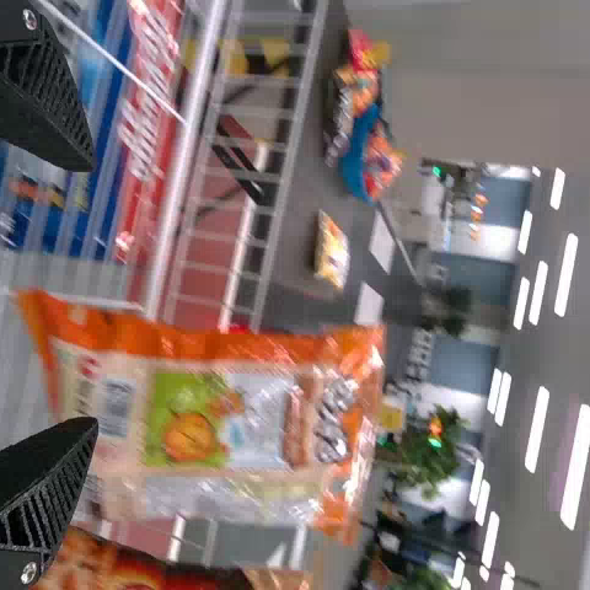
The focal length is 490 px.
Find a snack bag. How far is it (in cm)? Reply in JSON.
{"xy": [232, 427], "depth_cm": 29.3}
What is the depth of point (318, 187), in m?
1.349
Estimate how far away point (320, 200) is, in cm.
138.0
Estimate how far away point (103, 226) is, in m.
0.381
